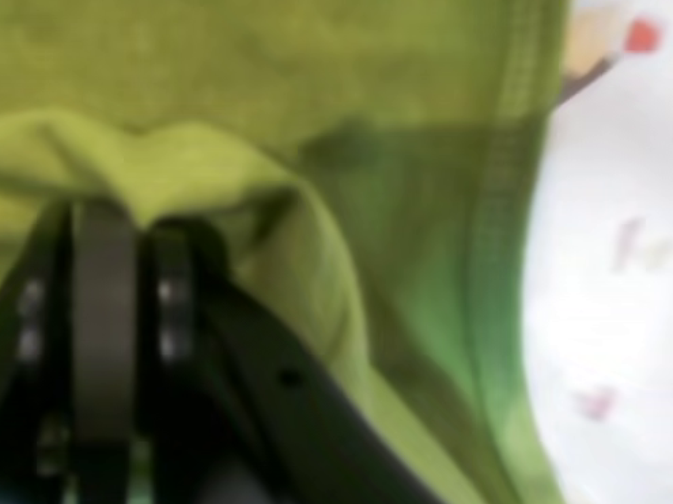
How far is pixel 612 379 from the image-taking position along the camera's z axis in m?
0.152

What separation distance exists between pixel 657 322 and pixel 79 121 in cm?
10.6

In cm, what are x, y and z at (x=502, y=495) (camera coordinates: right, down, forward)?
(2.9, 4.5, 14.6)

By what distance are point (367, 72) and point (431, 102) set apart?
11mm

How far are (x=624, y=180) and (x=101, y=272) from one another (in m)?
0.091

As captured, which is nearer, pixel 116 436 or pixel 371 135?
pixel 116 436

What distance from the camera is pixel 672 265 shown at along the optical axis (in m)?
0.146

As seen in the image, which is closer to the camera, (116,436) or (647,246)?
(116,436)

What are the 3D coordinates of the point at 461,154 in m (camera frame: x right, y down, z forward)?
(0.018, -0.015, 0.128)

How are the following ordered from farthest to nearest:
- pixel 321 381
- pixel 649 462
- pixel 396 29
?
pixel 649 462 > pixel 396 29 > pixel 321 381

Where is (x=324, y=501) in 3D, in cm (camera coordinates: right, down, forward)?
(-0.1, 2.2, 6.7)

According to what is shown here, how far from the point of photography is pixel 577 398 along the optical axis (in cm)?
15.2

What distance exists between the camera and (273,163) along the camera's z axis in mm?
125

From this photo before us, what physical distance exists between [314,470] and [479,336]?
7.0cm

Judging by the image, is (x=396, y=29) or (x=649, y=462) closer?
(x=396, y=29)

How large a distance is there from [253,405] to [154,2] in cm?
7.3

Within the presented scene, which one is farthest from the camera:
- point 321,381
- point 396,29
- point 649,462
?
point 649,462

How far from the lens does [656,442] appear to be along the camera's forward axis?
15.5 cm

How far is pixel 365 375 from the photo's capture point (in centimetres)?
13.0

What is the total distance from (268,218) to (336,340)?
23mm

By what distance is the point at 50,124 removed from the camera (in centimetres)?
12.0

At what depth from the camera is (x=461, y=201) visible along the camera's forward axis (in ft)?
0.425

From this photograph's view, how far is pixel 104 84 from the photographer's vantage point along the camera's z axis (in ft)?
0.404
